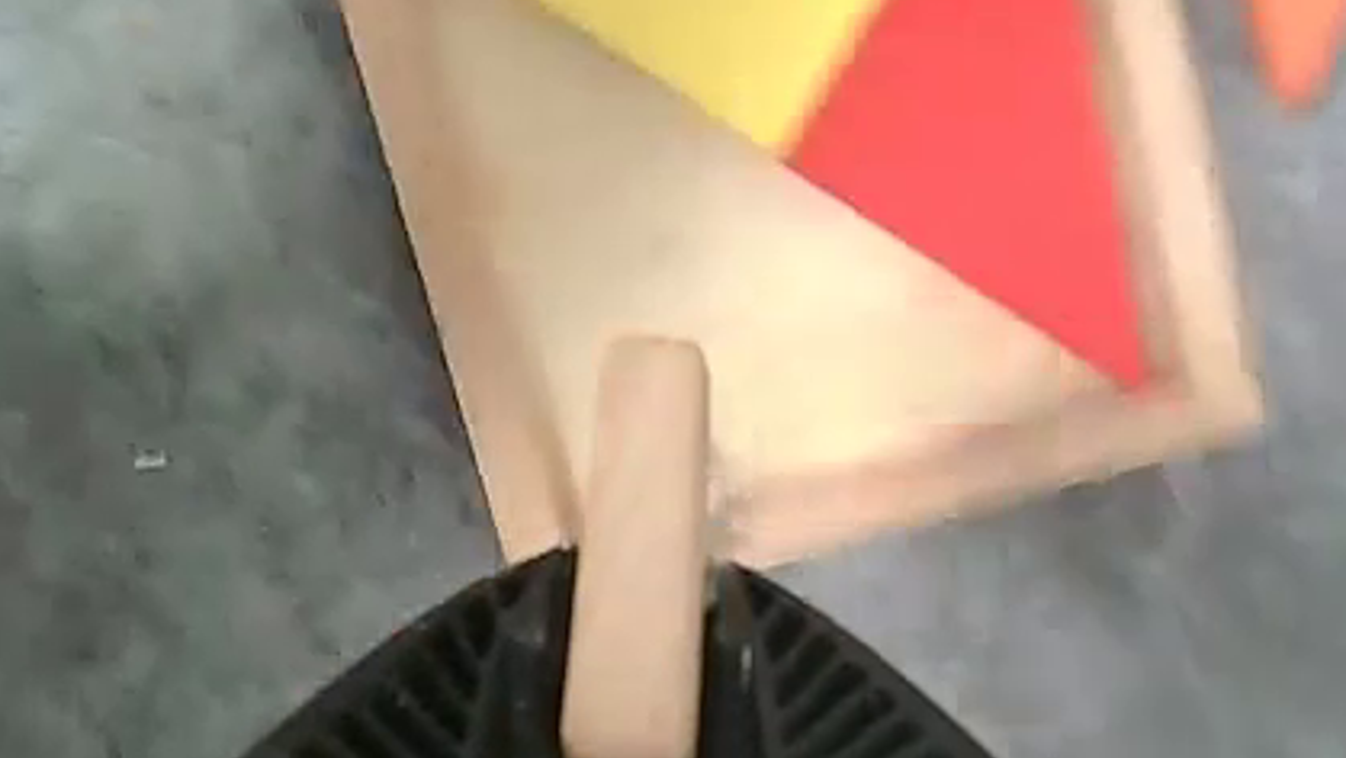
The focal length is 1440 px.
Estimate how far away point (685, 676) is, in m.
0.118
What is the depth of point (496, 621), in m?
0.117
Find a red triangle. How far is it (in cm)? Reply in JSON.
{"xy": [962, 130], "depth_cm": 22.6}
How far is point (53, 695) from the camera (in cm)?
23.3
